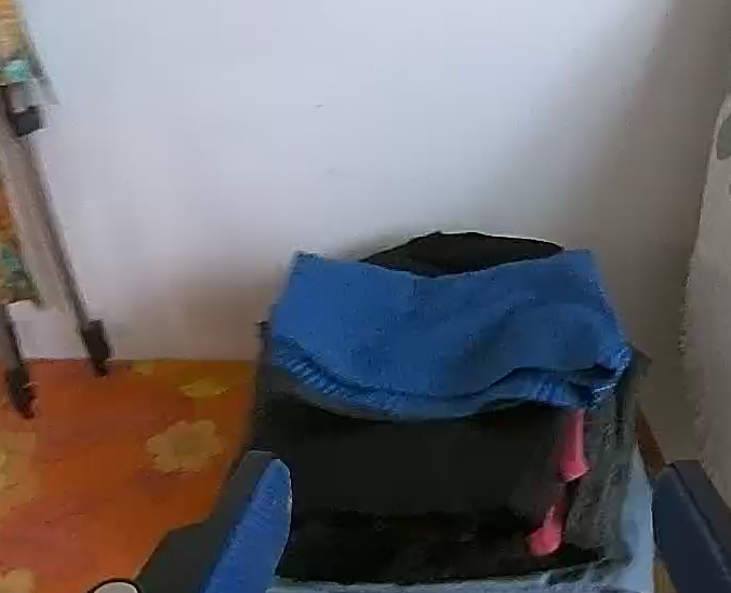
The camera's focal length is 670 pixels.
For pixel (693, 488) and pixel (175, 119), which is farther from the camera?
Pixel (175, 119)
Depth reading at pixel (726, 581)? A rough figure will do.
0.07 m
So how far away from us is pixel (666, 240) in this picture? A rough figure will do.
0.53 m
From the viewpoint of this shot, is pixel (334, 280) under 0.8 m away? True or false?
True
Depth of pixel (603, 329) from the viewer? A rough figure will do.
0.33 m
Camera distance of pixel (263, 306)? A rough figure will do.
0.58 m
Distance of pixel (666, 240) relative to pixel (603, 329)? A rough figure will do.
0.25 m
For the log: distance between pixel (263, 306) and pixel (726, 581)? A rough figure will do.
0.53 m
